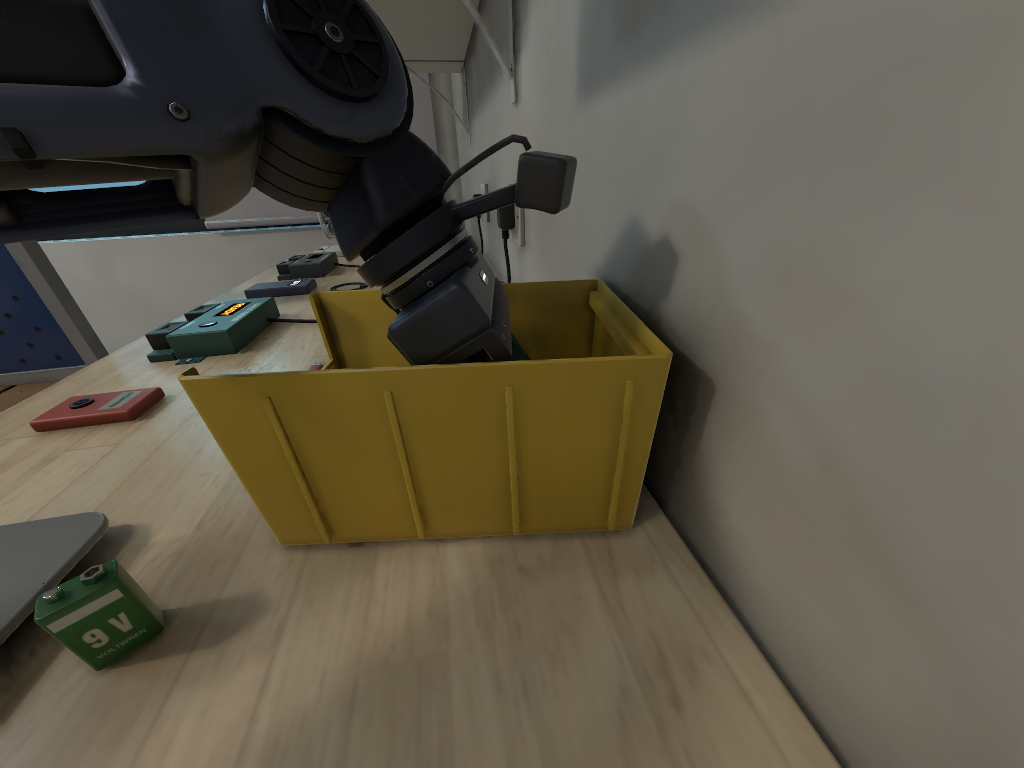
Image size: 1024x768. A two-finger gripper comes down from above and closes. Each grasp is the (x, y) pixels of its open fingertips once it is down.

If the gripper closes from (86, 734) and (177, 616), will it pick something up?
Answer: No

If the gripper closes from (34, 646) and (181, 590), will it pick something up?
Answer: Yes

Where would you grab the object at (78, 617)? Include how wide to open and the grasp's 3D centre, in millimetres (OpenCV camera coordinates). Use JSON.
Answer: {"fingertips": [[67, 673], [152, 577]], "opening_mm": 44, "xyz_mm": [-195, 116, 179]}

